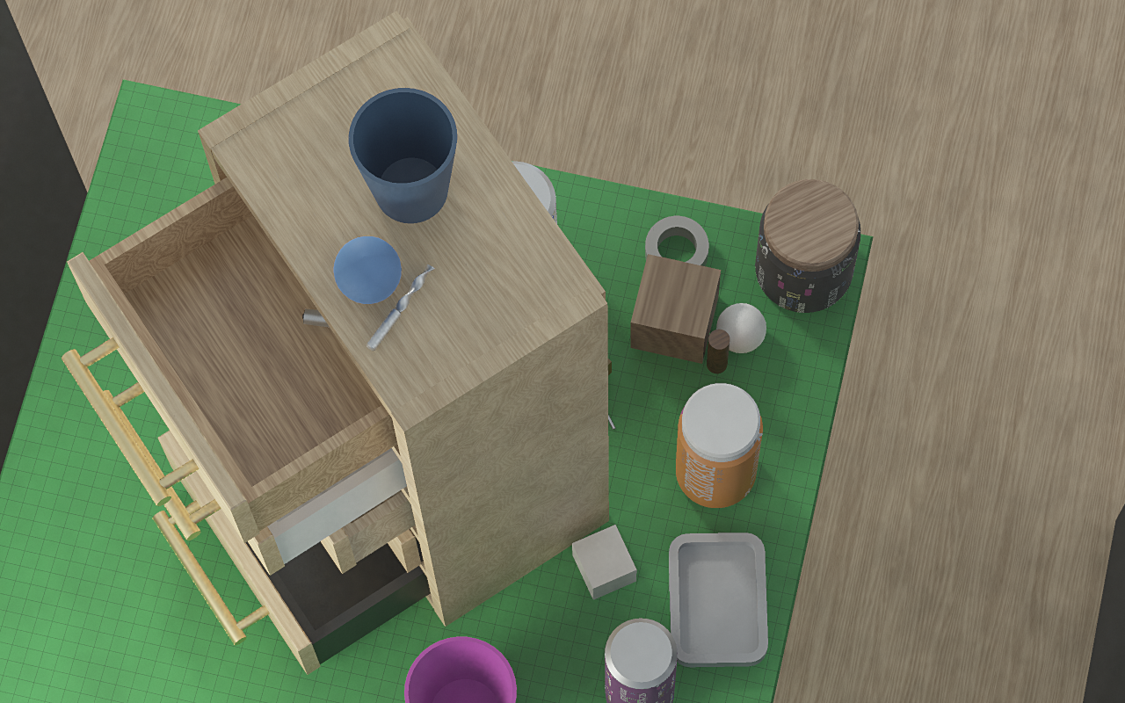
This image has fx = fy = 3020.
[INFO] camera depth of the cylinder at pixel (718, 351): 2.4 m
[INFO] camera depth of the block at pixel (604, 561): 2.3 m
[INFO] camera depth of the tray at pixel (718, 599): 2.4 m
